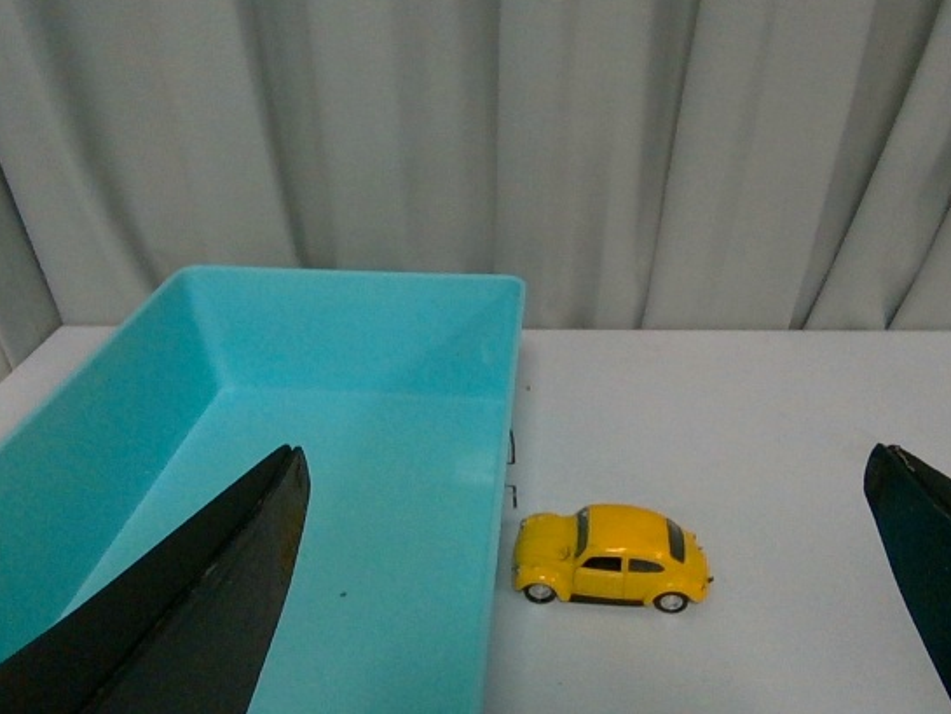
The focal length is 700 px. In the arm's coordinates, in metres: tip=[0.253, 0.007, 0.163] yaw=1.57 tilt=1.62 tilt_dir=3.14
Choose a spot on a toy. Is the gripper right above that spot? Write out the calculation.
Toy: at (613, 556)
Going straight down, the gripper lands: below the picture
Offset right in the picture ≈ 0.048 m
Offset up in the picture ≈ 0.179 m
Picture right, in the arm's axes = (cos(yaw), sin(yaw)) = (cos(1.57), sin(1.57)) = (0.001, 1.000)
Picture up, in the arm's axes = (-sin(yaw), cos(yaw)) = (-1.000, 0.001)
Move = offset right × picture right + offset up × picture up = 0.048 × (0.001, 1.000) + 0.179 × (-1.000, 0.001) = (-0.179, 0.048) m
New position = tip + move = (0.253, 0.007) + (-0.179, 0.048) = (0.074, 0.055) m
Distance to move = √((-0.179)² + 0.048²) = 0.185 m
Lined up (within 0.02 m)? 0.185 ≥ 0.02, so no
